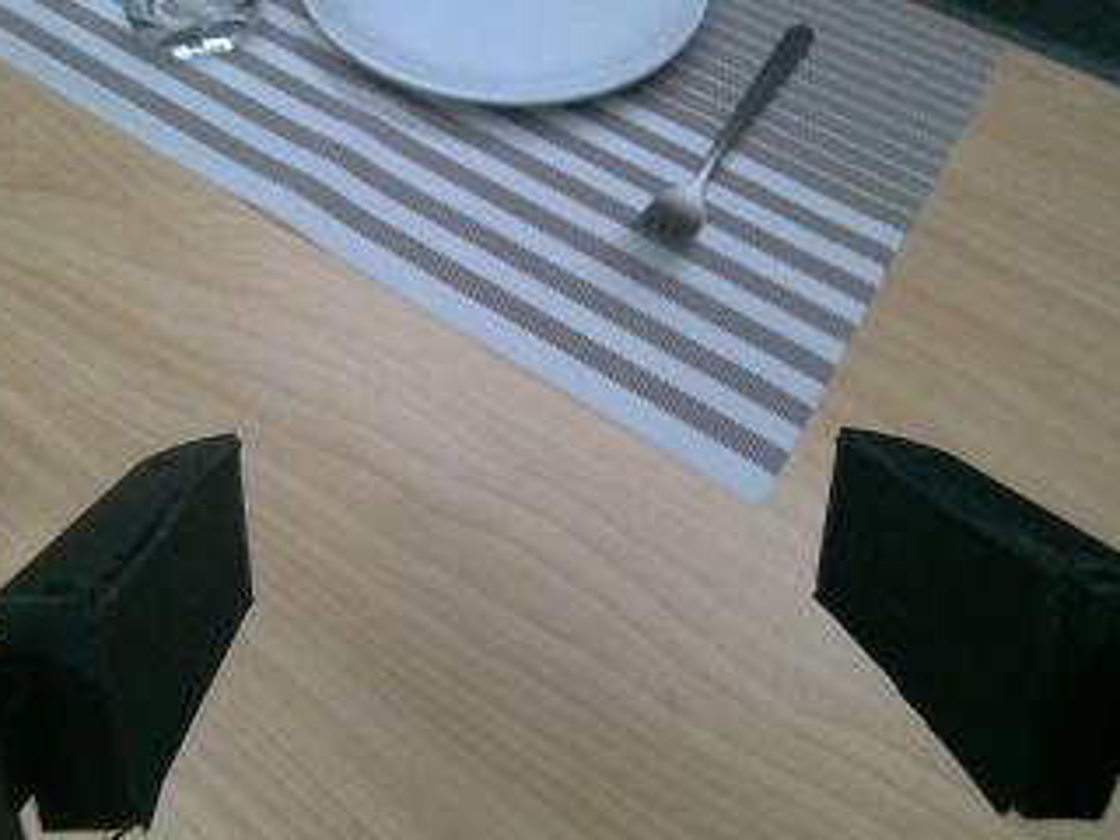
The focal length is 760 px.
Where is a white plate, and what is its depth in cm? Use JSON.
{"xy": [481, 50], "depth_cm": 35.7}
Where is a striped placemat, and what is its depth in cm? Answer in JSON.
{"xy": [470, 201], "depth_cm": 32.1}
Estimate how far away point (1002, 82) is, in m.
0.366
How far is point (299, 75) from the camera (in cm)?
35.2
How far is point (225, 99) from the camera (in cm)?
34.3
